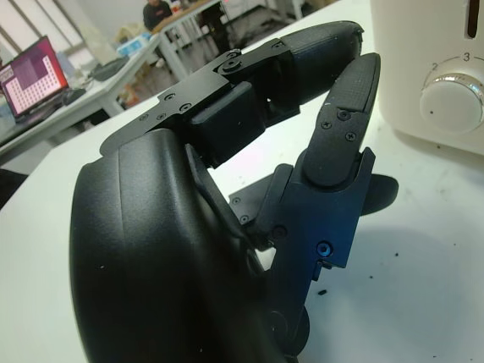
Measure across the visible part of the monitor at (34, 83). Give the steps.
Actual span ~ 18.3 cm
Edges: (17, 56), (45, 99)
Apparent span = sqrt((45 - 17)**2 + (99 - 56)**2) = 51 px
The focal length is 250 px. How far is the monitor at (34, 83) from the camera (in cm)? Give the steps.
Depth = focal length * actual span / apparent span = 250 * 18.3 / 51 = 89.7 cm
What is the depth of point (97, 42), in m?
1.070
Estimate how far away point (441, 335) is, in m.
0.095
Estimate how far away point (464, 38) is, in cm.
10.1
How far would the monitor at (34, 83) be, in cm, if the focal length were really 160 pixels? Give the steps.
Depth = focal length * actual span / apparent span = 160 * 18.3 / 51 = 57.4 cm
